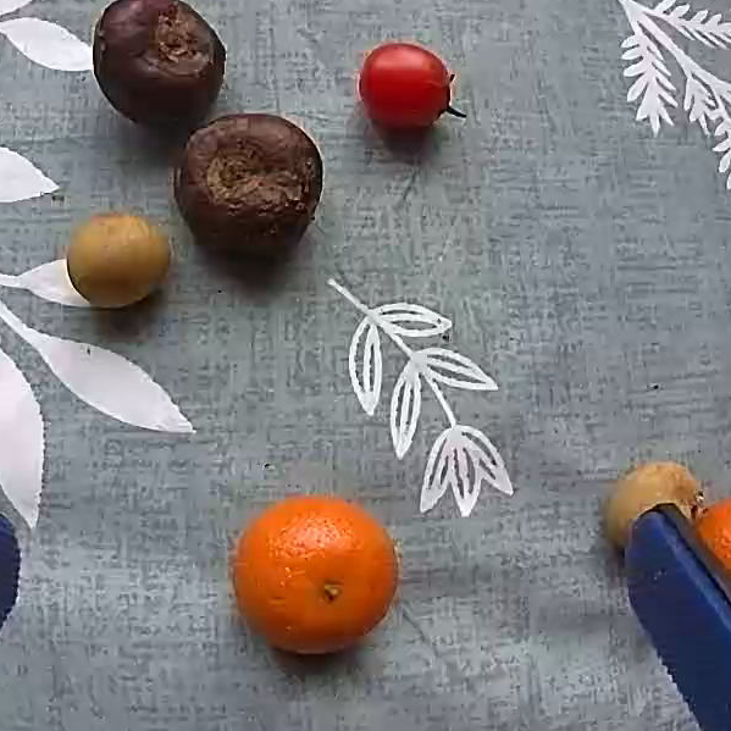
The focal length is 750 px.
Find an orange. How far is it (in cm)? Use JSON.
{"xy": [316, 575], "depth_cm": 16.5}
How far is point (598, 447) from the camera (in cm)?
21.1
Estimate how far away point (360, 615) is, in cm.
16.7
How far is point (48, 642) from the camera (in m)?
0.18
